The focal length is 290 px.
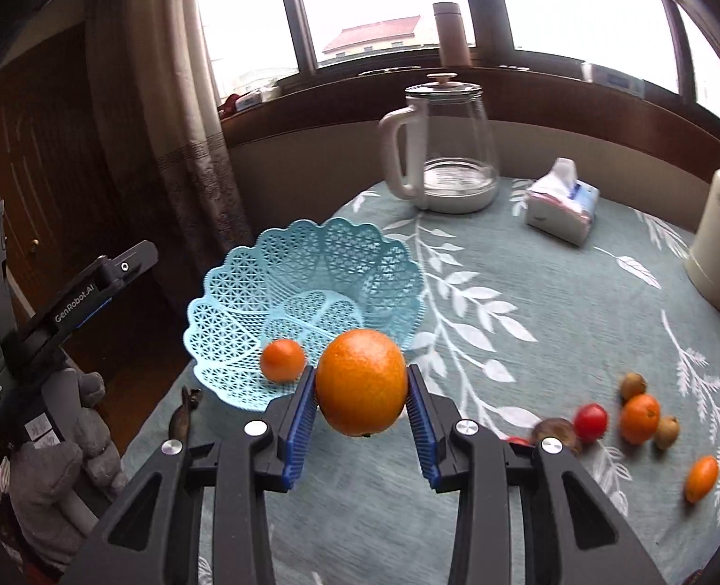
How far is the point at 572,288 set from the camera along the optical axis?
0.821 ft

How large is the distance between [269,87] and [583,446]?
1.027 metres

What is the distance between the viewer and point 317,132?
2.243 ft

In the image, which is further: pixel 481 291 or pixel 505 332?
pixel 481 291

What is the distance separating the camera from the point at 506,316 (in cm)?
24.9

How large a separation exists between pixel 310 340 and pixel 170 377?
4.433 ft

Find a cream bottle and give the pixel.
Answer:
(713, 243)

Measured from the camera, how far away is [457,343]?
0.242 m

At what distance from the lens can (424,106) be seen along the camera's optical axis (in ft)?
1.043

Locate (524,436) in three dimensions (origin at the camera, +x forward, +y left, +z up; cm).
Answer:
(16.8, -12.0, -10.4)

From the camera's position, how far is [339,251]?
0.313 m

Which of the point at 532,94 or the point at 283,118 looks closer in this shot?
the point at 532,94

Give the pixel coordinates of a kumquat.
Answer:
(701, 478)

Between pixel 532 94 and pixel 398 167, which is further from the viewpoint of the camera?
pixel 532 94

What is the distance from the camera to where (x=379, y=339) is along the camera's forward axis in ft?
0.361

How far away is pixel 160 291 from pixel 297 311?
1639 millimetres

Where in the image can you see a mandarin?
(640, 418)

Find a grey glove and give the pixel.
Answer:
(58, 458)

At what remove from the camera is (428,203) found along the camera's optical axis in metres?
0.415

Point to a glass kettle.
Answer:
(443, 148)

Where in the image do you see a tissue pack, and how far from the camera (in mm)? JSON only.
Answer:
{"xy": [560, 206], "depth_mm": 297}

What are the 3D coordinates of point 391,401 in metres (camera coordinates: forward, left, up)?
(0.099, -0.011, -0.039)

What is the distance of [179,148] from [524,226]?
1.064 meters
